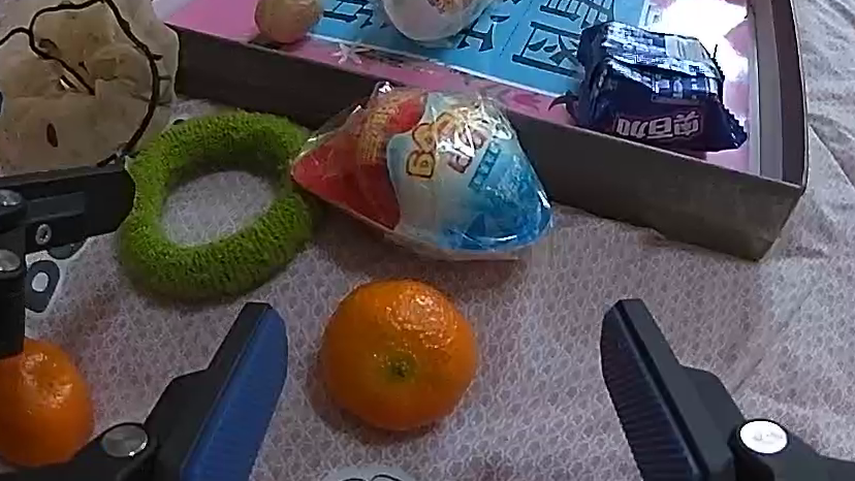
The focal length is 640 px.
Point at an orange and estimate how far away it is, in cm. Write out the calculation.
Position in the image: (400, 352)
Endpoints: (334, 314), (462, 394)
Span in pixels = sqrt((462 - 334)^2 + (394 - 314)^2) = 151 px
True span: about 3.9 cm
Depth = focal length * true span / span in pixels = 640 * 3.9 / 151 = 16.5 cm
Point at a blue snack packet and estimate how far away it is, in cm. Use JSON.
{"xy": [646, 86], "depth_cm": 22.8}
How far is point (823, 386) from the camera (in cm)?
16.8
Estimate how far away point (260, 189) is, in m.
0.22
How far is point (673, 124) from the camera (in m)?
0.23
